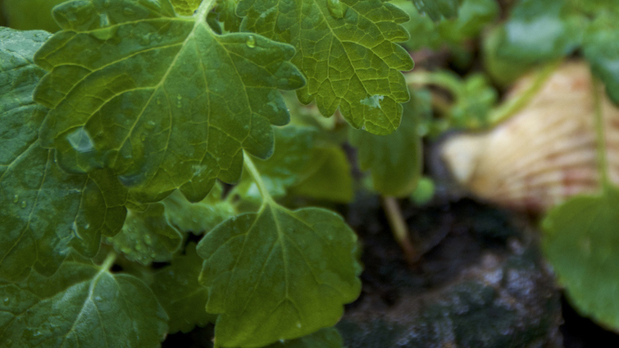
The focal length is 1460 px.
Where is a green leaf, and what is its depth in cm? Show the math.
Position in the image: (157, 87)
Opposite edges: (47, 42), (271, 135)
Size in the image = sqrt((271 - 47)**2 + (135 - 42)**2) = 243 px
True size ~ 4.0 cm
Depth = focal length * true size / size in the image = 1460 * 4.0 / 243 = 24.0 cm
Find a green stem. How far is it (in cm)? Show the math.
Position in the image: (599, 130)
Opposite edges: (594, 75), (604, 189)
Size in the image = sqrt((604 - 594)**2 + (189 - 75)**2) = 114 px
True size ~ 2.6 cm
Depth = focal length * true size / size in the image = 1460 * 2.6 / 114 = 33.3 cm
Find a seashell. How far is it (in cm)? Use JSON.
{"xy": [570, 150], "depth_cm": 34.7}
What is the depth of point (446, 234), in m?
0.31
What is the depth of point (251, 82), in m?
0.25
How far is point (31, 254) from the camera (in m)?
0.25
